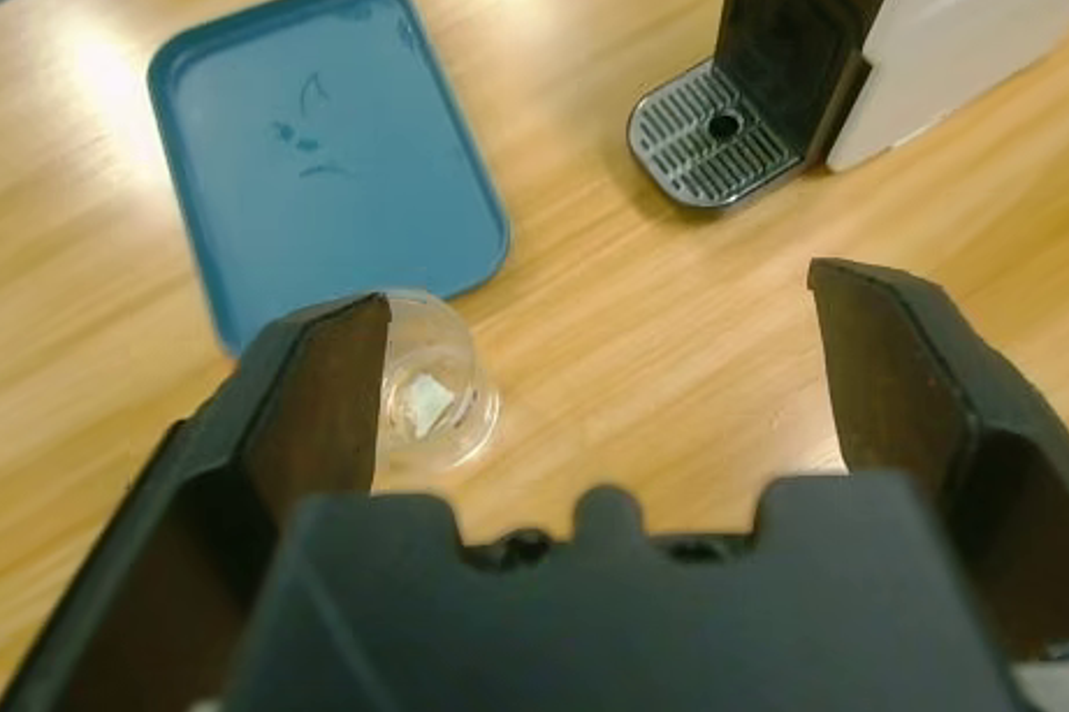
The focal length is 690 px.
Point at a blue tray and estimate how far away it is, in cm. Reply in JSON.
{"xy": [330, 177], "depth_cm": 41.2}
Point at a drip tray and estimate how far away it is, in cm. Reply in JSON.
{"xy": [696, 135], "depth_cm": 38.6}
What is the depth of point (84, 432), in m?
0.37
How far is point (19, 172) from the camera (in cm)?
41.9
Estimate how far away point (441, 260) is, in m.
0.39
